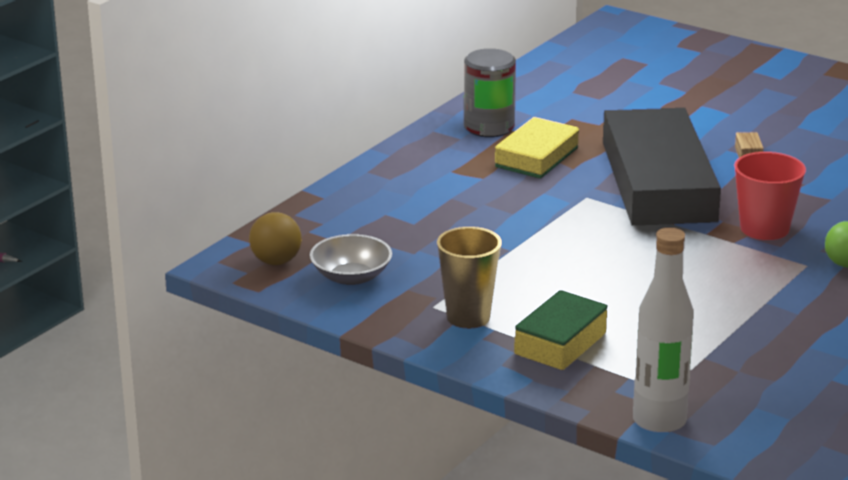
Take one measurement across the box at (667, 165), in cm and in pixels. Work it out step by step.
True size ≈ 14.0 cm
Edges: (611, 168), (710, 164)
Apparent size = √((710 - 611)² + (168 - 164)²) = 99 px
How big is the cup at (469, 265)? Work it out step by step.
True size ≈ 12.1 cm
Edges: (469, 227), (469, 328)
Apparent size = 328 - 227 = 101 px
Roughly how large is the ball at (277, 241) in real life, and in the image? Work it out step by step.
True size ≈ 6.5 cm
Edges: (256, 220), (293, 257)
Apparent size = √((293 - 256)² + (257 - 220)²) = 52 px
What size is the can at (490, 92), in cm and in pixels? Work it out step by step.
True size ≈ 12.5 cm
Edges: (490, 48), (490, 136)
Apparent size = 136 - 48 = 88 px
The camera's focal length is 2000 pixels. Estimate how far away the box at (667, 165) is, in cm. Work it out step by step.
Distance = focal length · true size / apparent size = 2000 · 14.0 / 99 = 282.8 cm
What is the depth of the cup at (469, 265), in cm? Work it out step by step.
Distance = focal length · true size / apparent size = 2000 · 12.1 / 101 = 239.6 cm
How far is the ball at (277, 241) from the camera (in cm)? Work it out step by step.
Distance = focal length · true size / apparent size = 2000 · 6.5 / 52 = 250.0 cm
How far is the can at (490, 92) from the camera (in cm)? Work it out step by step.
Distance = focal length · true size / apparent size = 2000 · 12.5 / 88 = 284.1 cm
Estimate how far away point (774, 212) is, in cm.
256.6
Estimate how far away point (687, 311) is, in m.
2.146
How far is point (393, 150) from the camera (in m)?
2.831
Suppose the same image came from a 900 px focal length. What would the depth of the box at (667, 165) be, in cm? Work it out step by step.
Distance = focal length · true size / apparent size = 900 · 14.0 / 99 = 127.3 cm
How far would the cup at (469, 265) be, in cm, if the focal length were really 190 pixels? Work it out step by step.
Distance = focal length · true size / apparent size = 190 · 12.1 / 101 = 22.8 cm
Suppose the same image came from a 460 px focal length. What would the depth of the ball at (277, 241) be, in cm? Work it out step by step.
Distance = focal length · true size / apparent size = 460 · 6.5 / 52 = 57.5 cm
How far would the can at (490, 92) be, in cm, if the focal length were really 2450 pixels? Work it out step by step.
Distance = focal length · true size / apparent size = 2450 · 12.5 / 88 = 348.0 cm
